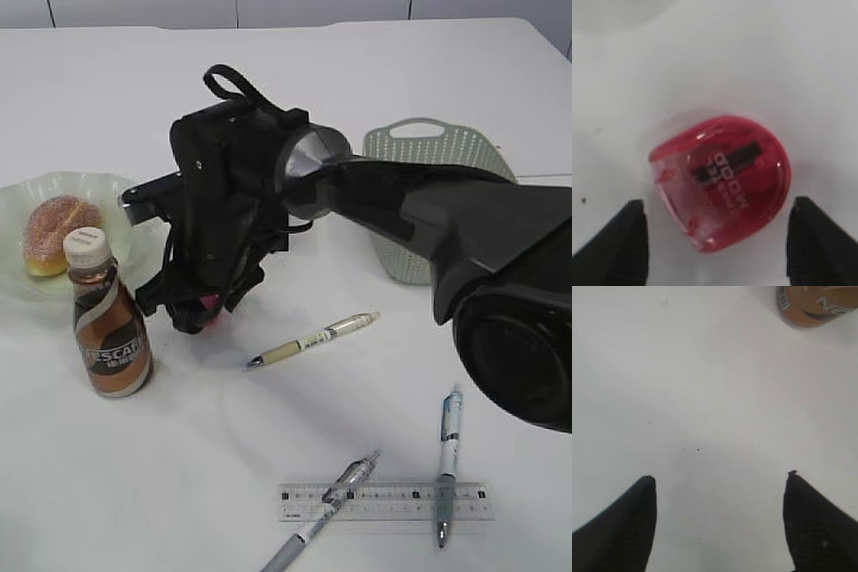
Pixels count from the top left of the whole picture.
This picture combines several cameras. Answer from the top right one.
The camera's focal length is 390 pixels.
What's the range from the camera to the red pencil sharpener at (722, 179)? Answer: 0.117 metres
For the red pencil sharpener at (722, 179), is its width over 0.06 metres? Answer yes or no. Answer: no
